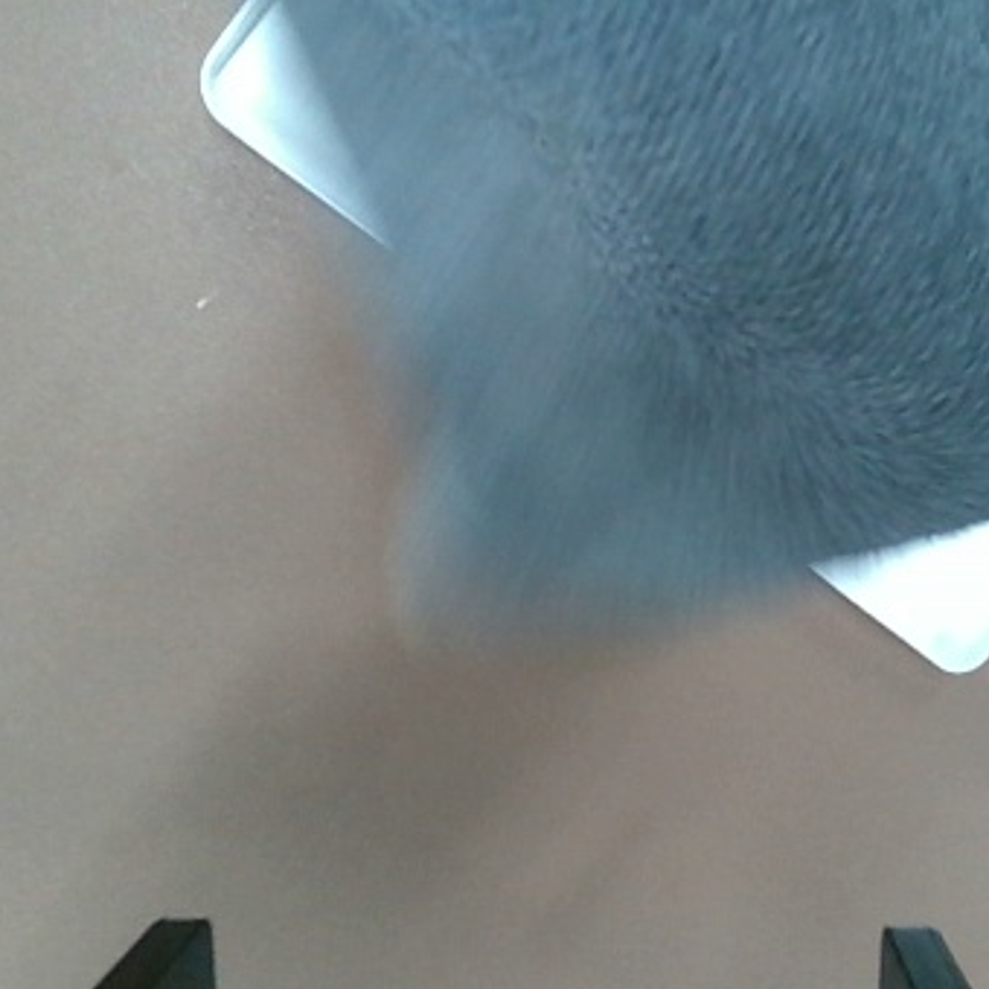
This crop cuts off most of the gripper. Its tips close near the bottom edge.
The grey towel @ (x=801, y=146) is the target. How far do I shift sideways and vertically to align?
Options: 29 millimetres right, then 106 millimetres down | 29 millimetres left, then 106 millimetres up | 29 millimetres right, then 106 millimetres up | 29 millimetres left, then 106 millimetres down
29 millimetres right, then 106 millimetres up

